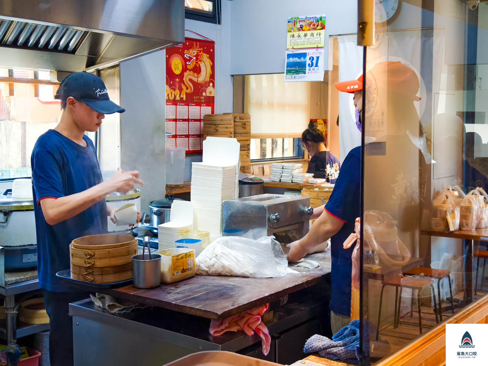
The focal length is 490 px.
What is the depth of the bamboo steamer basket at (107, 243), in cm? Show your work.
Opposite edges: (70, 243), (137, 240)
Physical span ≈ 33.2 cm
Apparent span = sqrt((137 - 70)^2 + (243 - 240)^2) = 67 px
Distance = focal length * physical span / apparent span = 490 * 33.2 / 67 = 242.8 cm
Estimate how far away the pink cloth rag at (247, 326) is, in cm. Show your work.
Opposite edges: (209, 330), (268, 330)
Physical span ≈ 26.5 cm
Apparent span = 268 - 209 = 59 px
Distance = focal length * physical span / apparent span = 490 * 26.5 / 59 = 220.1 cm
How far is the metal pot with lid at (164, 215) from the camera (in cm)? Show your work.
Opposite edges: (173, 194), (152, 232)
Physical span ≈ 30.1 cm
Apparent span = sqrt((173 - 152)^2 + (232 - 194)^2) = 43 px
Distance = focal length * physical span / apparent span = 490 * 30.1 / 43 = 343.0 cm
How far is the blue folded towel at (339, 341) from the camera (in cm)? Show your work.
Opposite edges: (304, 345), (359, 344)
Physical span ≈ 19.4 cm
Apparent span = sqrt((359 - 304)^2 + (345 - 344)^2) = 55 px
Distance = focal length * physical span / apparent span = 490 * 19.4 / 55 = 172.8 cm
